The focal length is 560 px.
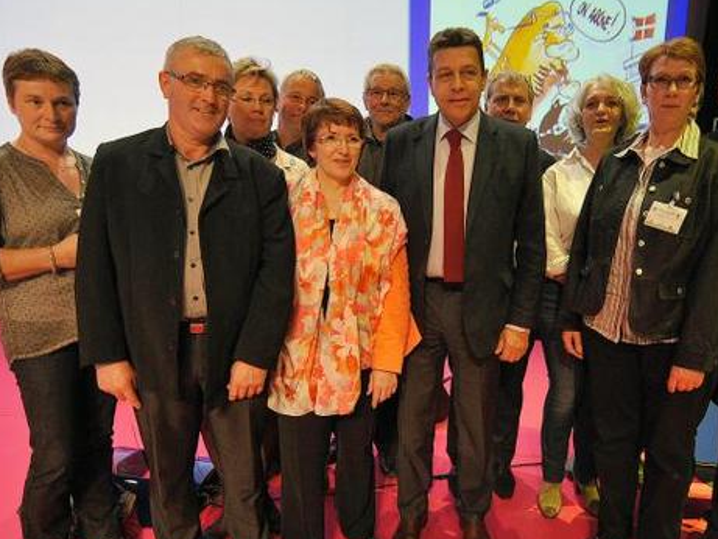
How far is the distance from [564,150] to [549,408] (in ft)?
9.86

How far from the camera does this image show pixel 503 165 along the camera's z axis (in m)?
1.86

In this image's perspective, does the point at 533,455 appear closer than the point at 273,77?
No

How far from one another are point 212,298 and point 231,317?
3.1 inches

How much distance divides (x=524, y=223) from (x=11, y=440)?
3.00 metres

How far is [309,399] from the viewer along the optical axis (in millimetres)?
1871

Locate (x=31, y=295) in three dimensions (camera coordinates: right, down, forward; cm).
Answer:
(-98, 8, 185)

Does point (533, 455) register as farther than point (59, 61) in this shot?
Yes

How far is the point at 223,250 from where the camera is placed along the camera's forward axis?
1674mm

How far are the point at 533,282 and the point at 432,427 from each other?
0.67 meters

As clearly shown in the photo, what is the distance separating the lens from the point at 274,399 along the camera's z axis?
191cm

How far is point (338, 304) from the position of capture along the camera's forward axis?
185 cm

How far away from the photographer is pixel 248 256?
1.70m

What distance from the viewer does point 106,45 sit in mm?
4633

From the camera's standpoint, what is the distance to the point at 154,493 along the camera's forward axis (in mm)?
1867

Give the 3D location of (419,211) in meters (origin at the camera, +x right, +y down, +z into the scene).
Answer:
(0.22, -0.20, 1.94)

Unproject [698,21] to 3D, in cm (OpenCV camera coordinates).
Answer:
(291, -213, 456)

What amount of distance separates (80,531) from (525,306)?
1870 mm

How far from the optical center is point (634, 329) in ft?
5.61

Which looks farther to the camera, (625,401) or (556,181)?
(556,181)

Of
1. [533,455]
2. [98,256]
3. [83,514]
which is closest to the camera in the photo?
[98,256]

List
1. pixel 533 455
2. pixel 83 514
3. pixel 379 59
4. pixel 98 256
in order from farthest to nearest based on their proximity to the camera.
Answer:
pixel 379 59
pixel 533 455
pixel 83 514
pixel 98 256

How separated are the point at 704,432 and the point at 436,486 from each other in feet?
4.42
